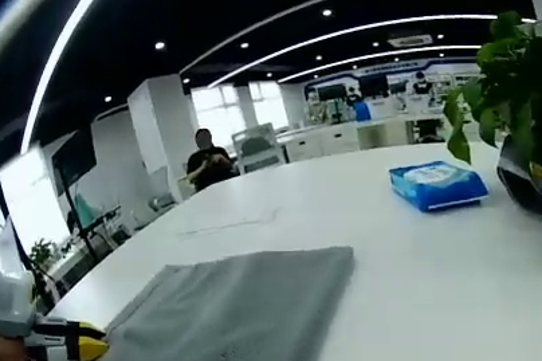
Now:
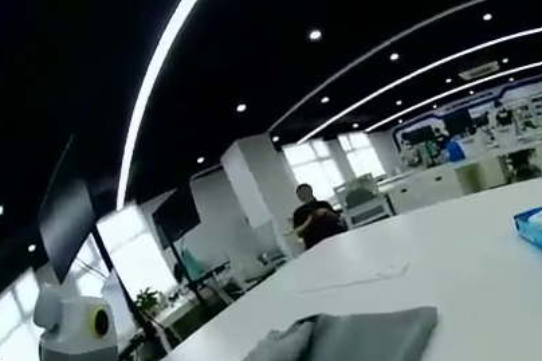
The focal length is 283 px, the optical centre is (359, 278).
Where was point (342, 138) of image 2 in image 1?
[253, 87]
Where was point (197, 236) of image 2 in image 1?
[92, 180]
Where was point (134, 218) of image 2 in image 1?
[36, 162]
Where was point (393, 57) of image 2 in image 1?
[326, 12]
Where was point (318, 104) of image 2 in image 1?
[237, 49]
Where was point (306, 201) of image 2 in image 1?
[203, 147]
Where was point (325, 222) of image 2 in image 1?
[218, 168]
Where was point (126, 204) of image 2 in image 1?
[30, 147]
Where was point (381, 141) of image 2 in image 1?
[292, 93]
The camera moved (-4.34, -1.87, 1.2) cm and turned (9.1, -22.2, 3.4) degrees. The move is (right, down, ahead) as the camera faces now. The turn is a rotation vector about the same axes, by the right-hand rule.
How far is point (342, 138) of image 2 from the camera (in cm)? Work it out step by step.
Same point in image 1: (253, 87)
Lens distortion: too large to triangulate
Depth by eye ≈ 550.2 cm
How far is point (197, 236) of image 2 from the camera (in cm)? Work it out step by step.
Same point in image 1: (92, 180)
Lens distortion: too large to triangulate
Depth by eye ≈ 398.9 cm
